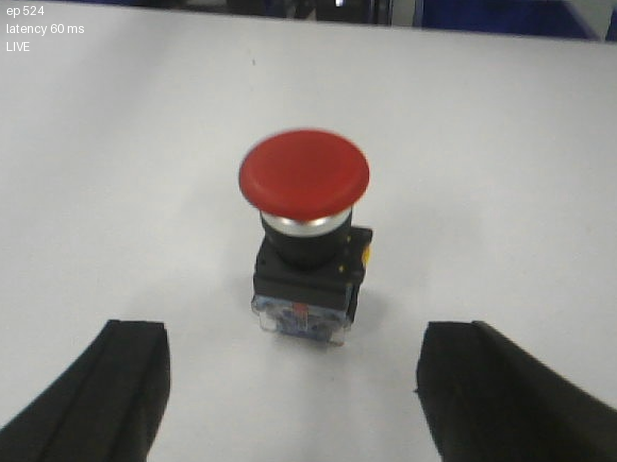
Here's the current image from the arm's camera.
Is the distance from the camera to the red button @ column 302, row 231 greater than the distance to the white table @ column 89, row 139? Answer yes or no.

No.

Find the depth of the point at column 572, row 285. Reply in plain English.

The photo places the point at column 572, row 285 at a depth of 20.3 cm.

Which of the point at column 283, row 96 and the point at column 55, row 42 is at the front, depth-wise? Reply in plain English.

Between the point at column 283, row 96 and the point at column 55, row 42, the lens is nearest to the point at column 283, row 96.

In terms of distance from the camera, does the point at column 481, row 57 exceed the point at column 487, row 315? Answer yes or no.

Yes.

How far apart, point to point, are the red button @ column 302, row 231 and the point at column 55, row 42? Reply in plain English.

Going straight from the red button @ column 302, row 231 to the point at column 55, row 42 covers 32.3 cm.

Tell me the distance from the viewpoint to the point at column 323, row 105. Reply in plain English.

The camera sees the point at column 323, row 105 at a depth of 29.7 cm.

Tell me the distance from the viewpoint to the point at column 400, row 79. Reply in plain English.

Measured from the camera, the point at column 400, row 79 is 31.6 cm away.

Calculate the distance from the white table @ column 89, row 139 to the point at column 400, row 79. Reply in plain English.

The point at column 400, row 79 lies at a distance from the white table @ column 89, row 139 of about 18.3 cm.

